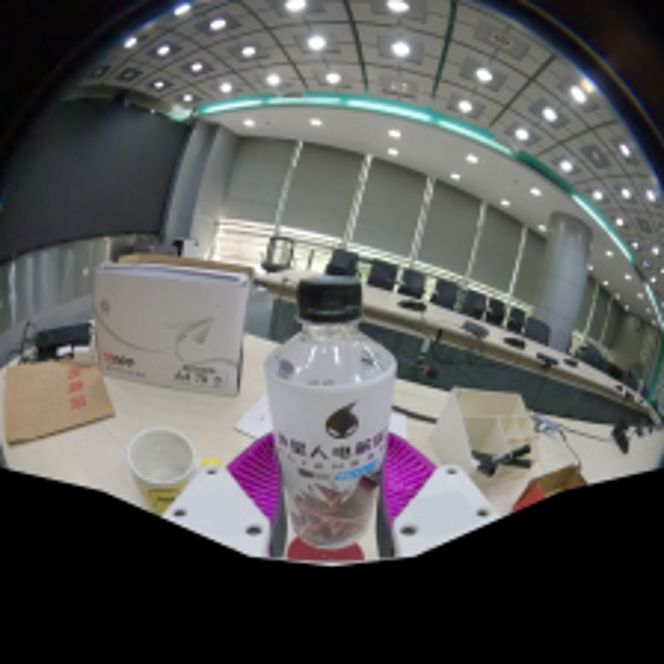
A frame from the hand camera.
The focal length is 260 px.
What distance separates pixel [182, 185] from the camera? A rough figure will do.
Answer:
approximately 333 cm
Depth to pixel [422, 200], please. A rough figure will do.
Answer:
approximately 447 cm
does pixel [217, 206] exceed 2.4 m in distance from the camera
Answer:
yes
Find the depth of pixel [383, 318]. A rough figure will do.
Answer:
approximately 166 cm
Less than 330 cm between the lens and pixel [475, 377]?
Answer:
yes
